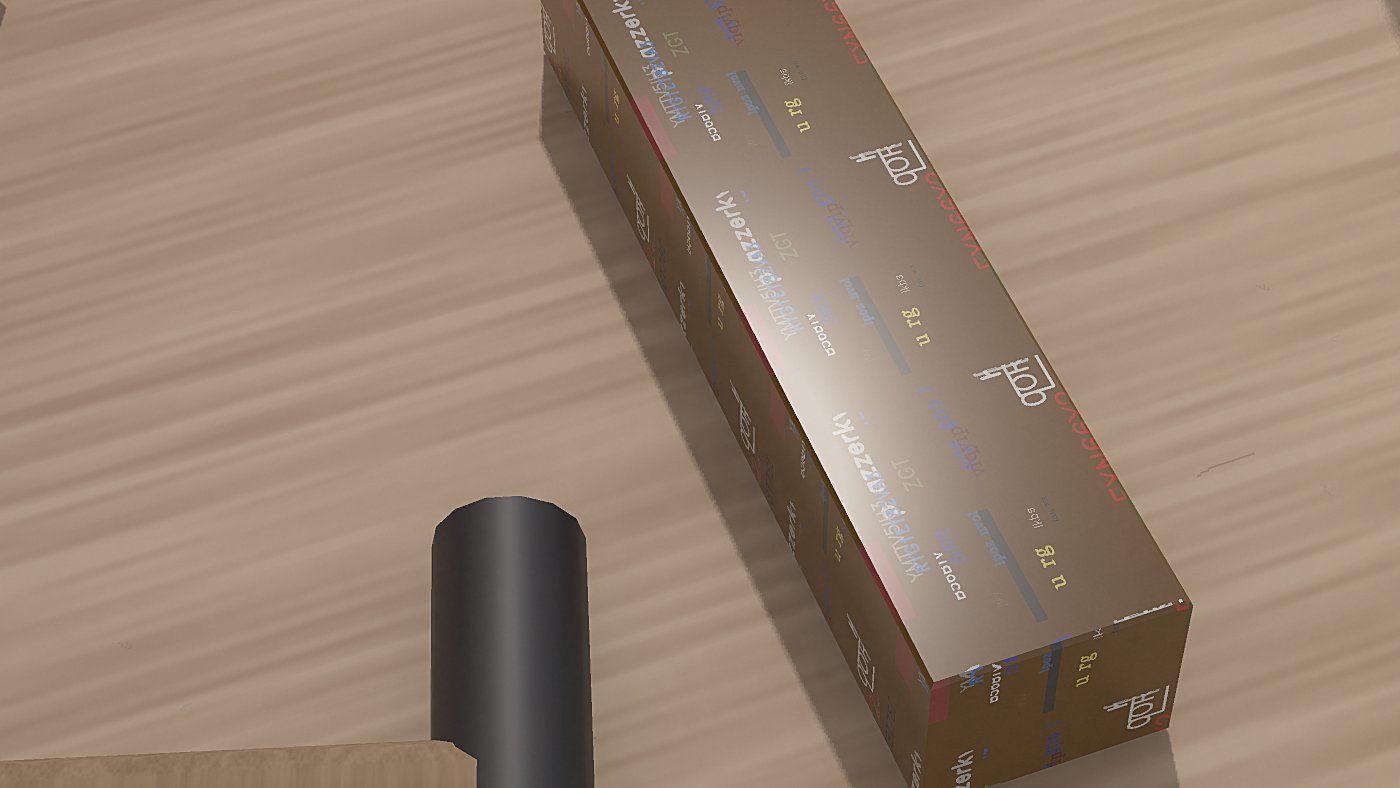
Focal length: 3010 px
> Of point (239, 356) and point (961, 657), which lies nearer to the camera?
Point (961, 657)
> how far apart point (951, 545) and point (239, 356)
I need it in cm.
15.3 centimeters
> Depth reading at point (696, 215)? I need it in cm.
54.2 centimeters
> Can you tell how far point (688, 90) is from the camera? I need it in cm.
56.3 centimeters
